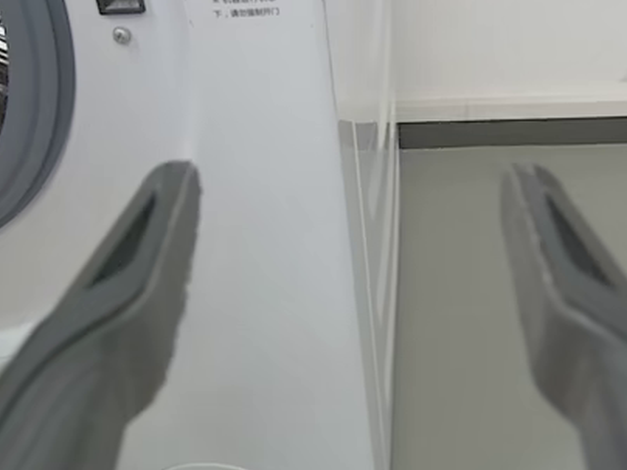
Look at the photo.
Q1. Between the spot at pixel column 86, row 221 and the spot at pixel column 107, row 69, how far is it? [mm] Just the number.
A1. 106

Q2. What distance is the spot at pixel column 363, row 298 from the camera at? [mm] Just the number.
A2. 467

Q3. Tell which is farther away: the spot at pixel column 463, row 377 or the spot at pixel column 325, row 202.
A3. spot at pixel column 463, row 377

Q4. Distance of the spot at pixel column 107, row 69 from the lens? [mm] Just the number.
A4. 381

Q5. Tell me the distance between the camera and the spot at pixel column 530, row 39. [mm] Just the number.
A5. 939

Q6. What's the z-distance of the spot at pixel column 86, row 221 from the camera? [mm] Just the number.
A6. 451

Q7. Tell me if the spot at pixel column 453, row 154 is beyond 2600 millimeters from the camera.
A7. No.

